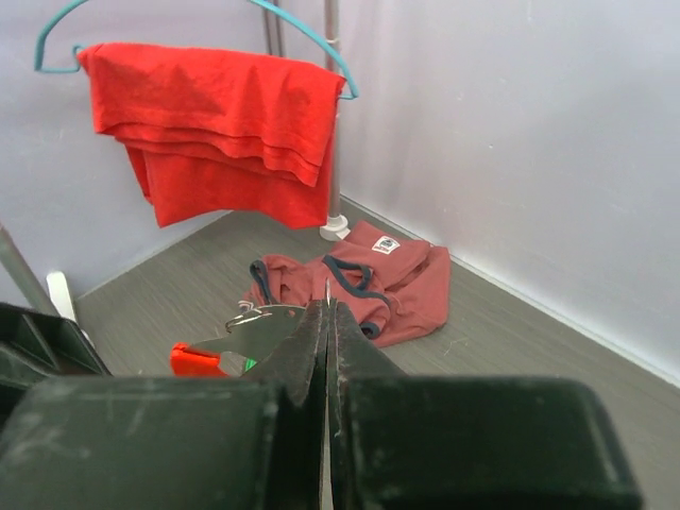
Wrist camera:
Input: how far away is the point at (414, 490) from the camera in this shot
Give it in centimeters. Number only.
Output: 2.9
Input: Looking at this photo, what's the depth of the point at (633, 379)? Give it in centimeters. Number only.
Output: 61.4
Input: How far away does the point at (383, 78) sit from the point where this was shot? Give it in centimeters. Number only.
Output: 72.1
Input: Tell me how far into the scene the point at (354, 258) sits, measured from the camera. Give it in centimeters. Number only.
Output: 73.7
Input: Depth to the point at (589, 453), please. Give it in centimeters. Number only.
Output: 3.1
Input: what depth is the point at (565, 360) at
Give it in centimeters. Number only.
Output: 63.9
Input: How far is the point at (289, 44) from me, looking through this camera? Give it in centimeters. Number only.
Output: 82.5
